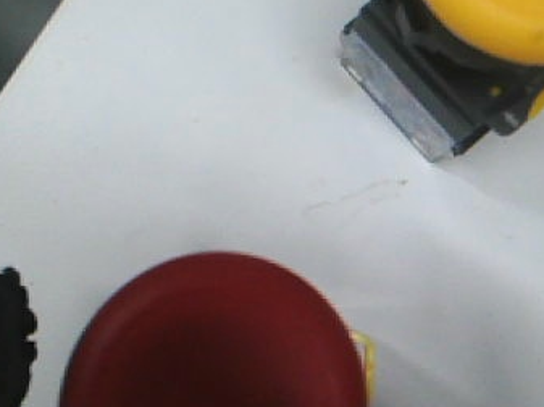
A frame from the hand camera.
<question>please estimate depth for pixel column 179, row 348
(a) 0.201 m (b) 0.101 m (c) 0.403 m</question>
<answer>(b) 0.101 m</answer>
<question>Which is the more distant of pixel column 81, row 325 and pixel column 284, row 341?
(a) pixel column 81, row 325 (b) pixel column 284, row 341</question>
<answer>(a) pixel column 81, row 325</answer>
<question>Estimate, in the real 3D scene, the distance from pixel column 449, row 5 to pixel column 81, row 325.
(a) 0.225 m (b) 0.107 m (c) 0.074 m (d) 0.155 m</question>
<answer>(b) 0.107 m</answer>
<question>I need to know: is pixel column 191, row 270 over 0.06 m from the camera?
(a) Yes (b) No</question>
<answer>(a) Yes</answer>
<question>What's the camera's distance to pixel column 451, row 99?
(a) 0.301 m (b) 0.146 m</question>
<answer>(b) 0.146 m</answer>
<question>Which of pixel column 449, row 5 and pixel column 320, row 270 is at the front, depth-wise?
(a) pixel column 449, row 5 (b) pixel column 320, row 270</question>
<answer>(a) pixel column 449, row 5</answer>
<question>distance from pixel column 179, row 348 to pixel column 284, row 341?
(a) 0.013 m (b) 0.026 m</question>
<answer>(a) 0.013 m</answer>
